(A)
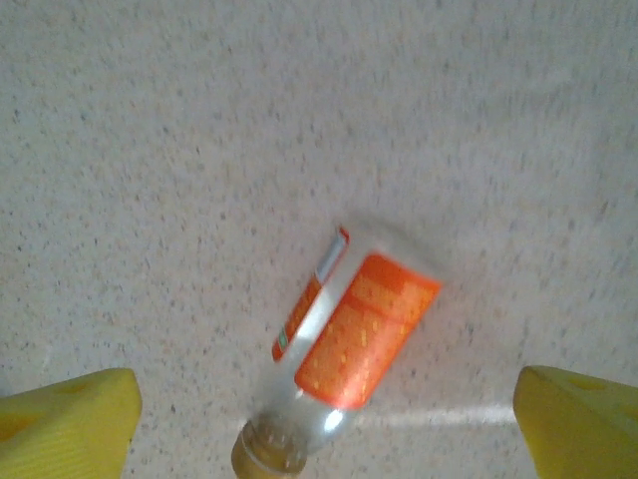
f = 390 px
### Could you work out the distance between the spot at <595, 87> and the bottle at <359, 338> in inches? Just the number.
7.0

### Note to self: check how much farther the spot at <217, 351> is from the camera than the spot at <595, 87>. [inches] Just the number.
2.2

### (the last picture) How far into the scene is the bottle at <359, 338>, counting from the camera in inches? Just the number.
6.8

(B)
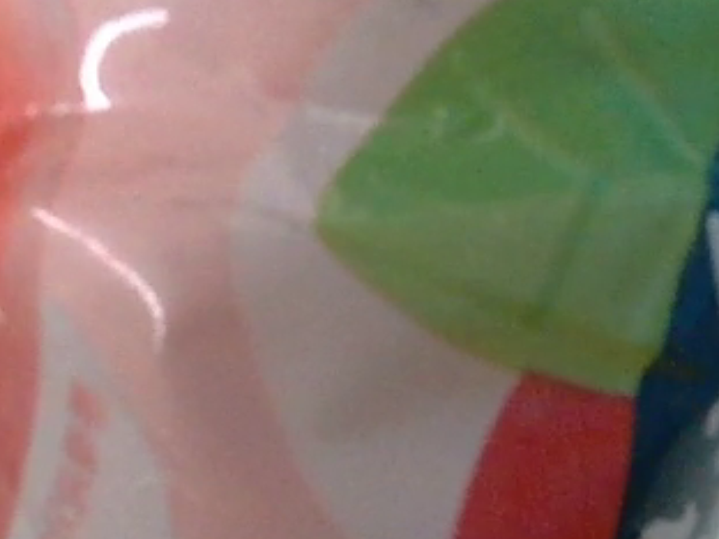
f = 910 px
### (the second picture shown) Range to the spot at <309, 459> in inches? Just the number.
2.0

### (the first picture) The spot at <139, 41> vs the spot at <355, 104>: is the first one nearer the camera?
No.

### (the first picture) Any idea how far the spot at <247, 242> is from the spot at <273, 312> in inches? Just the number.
1.9

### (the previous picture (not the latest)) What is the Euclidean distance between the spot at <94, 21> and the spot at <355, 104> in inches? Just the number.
8.1

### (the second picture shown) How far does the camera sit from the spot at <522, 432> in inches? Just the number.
2.1

